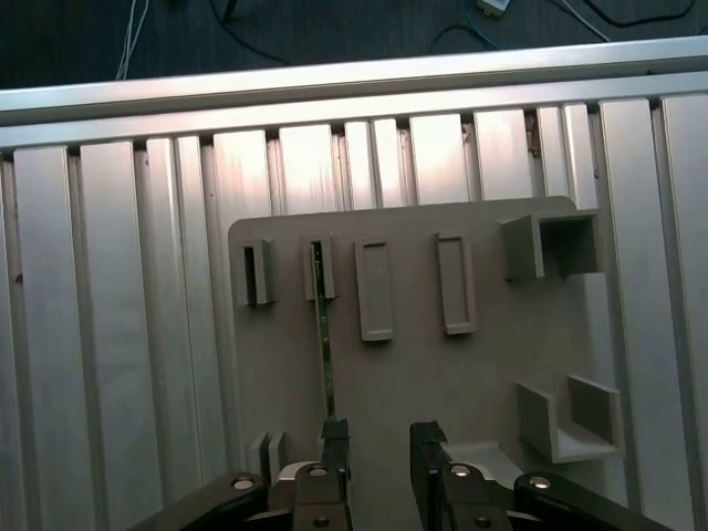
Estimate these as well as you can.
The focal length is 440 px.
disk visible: False.
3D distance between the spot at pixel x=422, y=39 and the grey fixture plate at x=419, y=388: 110.9 centimeters.
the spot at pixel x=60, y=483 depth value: 25.4 centimeters.
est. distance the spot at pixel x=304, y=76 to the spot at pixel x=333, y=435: 21.2 centimeters.
